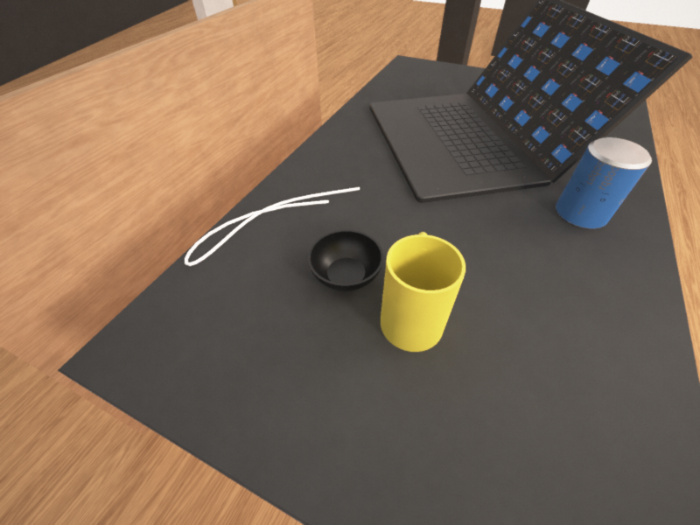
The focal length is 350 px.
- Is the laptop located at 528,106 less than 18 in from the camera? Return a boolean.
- false
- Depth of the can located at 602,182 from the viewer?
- From the lens, the can located at 602,182 is about 18.0 in away.
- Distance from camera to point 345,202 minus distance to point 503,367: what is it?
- Taking point 503,367 as the reference, point 345,202 is farther away by 7.4 in.
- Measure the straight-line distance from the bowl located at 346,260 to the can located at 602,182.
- A straight line from the bowl located at 346,260 to the can located at 602,182 would be 14.0 in long.
